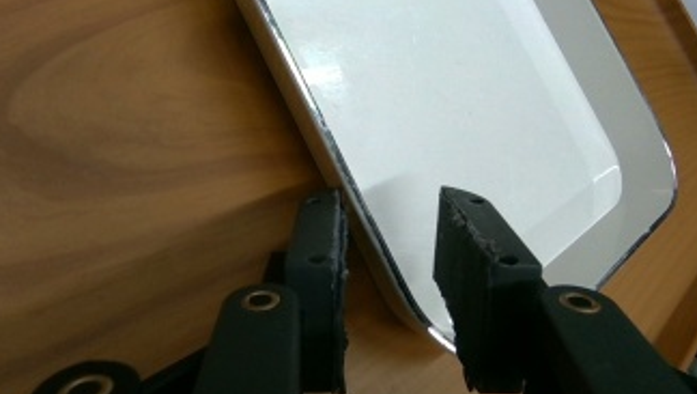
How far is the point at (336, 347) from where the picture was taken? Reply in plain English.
The camera sees the point at (336, 347) at a depth of 3.0 in.
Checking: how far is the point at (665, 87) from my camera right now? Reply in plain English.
Looking through the camera, the point at (665, 87) is about 9.8 in away.
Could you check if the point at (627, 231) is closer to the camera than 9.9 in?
Yes.
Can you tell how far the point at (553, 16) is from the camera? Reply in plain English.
The distance between the lens and the point at (553, 16) is 7.7 in.
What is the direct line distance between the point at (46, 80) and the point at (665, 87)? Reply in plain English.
The segment joining the point at (46, 80) and the point at (665, 87) has a length of 11.1 in.
